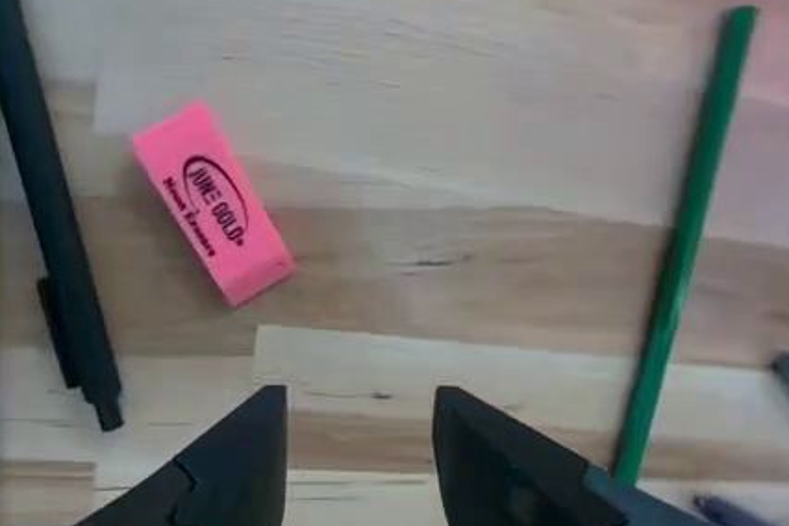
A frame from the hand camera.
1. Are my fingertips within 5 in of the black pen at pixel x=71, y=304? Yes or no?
yes
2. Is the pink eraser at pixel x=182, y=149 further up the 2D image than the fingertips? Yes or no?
Yes.
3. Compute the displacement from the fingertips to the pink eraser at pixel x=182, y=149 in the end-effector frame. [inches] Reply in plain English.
Go 1.7 in to the left, 1.7 in up and 2.3 in forward.
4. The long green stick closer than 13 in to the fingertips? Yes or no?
yes
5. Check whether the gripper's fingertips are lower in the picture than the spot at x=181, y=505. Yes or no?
No.
